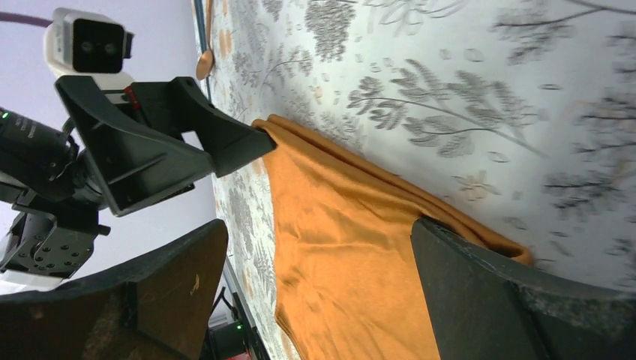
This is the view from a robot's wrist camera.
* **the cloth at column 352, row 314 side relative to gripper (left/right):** right
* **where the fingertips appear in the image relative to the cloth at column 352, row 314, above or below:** above
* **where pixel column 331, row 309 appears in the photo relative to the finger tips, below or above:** below
